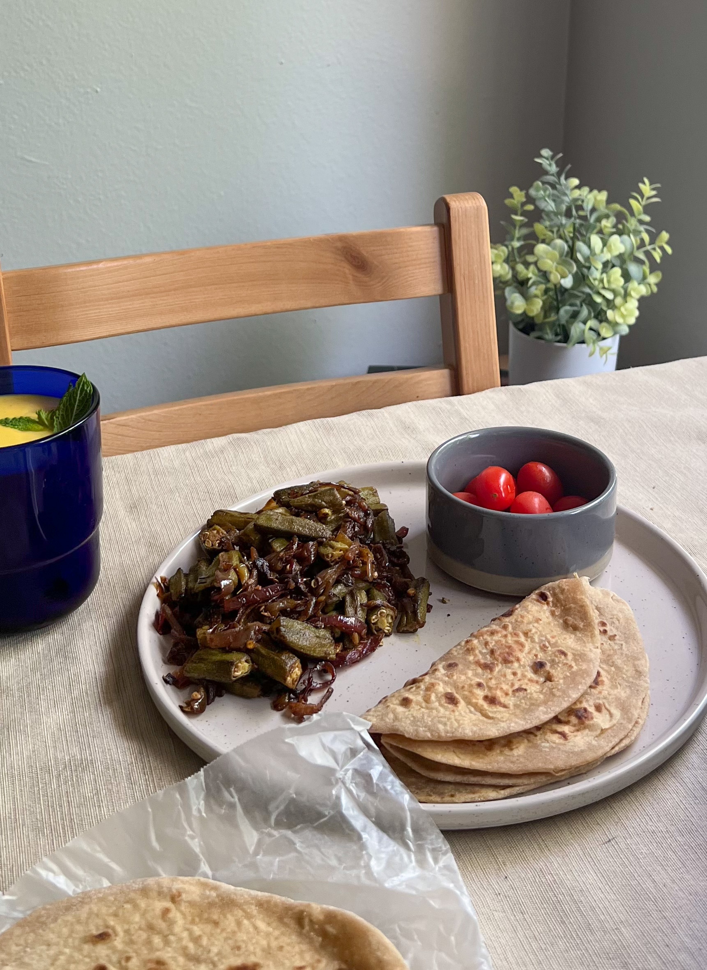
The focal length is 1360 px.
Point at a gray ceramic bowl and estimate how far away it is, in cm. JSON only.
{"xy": [510, 532], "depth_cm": 71.4}
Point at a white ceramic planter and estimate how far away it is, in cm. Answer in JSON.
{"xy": [555, 359], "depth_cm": 132.0}
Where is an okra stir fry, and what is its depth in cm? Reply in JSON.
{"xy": [288, 598], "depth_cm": 70.1}
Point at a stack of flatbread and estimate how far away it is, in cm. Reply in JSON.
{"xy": [521, 699], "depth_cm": 63.3}
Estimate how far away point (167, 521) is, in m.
0.81
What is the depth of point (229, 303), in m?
0.94
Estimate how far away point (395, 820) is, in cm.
57.7
